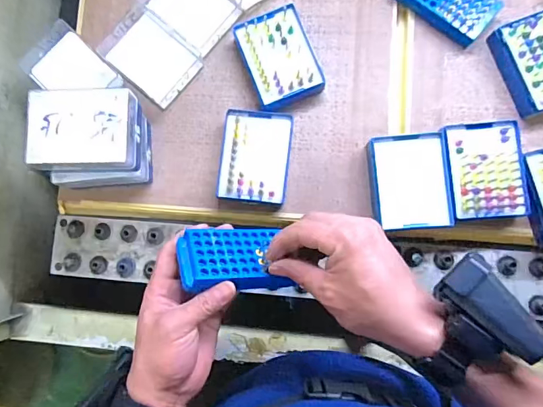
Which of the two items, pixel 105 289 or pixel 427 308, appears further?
pixel 105 289

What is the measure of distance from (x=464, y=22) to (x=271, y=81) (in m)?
0.23

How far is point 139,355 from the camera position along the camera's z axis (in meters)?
0.37

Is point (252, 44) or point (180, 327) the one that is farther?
point (252, 44)

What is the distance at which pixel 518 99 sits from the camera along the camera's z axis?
52.1 centimetres

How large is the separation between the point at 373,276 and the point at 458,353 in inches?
3.01

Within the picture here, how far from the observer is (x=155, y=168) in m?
0.53

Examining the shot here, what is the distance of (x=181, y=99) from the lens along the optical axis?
0.53 meters

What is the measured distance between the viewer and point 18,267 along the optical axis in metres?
0.61

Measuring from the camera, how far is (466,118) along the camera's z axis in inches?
20.80

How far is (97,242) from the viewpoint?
529 mm

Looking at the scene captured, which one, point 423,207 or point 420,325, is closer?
point 420,325

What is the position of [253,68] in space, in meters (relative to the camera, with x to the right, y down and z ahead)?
(-0.022, -0.160, 0.509)

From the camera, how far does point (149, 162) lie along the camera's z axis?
1.681 feet

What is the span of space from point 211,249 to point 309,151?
19.4 centimetres

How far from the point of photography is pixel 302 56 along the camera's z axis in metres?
0.51

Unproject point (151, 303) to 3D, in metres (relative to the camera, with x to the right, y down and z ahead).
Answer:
(-0.110, 0.092, 0.390)

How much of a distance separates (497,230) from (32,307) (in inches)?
24.14

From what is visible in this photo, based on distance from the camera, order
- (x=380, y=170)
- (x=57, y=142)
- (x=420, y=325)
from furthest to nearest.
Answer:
(x=380, y=170) → (x=57, y=142) → (x=420, y=325)

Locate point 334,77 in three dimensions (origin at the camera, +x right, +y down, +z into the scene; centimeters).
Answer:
(7.5, -15.3, 53.2)

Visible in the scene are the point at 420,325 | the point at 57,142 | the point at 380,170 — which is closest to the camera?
the point at 420,325

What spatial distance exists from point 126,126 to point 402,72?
0.33m

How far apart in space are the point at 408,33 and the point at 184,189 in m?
0.33
